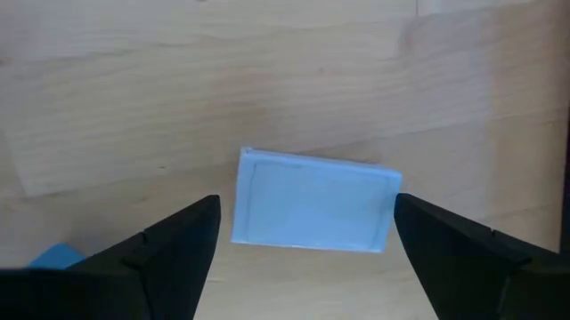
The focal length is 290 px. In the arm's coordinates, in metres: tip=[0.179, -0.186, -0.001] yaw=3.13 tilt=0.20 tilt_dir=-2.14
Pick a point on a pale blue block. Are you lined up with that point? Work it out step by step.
Pale blue block: at (313, 200)
Spot straight below the gripper: (311, 207)
Gap right in the picture ≈ 0.001 m
Gap up in the picture ≈ 0.003 m
Picture right, in the arm's axes = (cos(yaw), sin(yaw)) = (cos(3.13), sin(3.13)) = (-1.000, 0.012)
Picture up, in the arm's axes = (-sin(yaw), cos(yaw)) = (-0.012, -1.000)
Move = gap right × picture right + gap up × picture up = 0.001 × (-1.000, 0.012) + 0.003 × (-0.012, -1.000) = (-0.001, -0.003) m
Target = tip + move = (0.179, -0.186) + (-0.001, -0.003) = (0.178, -0.189) m
Length of the move = √((-0.001)² + (-0.003)²) = 0.003 m
Lined up (within 0.02 m)? 0.003 < 0.02, so yes
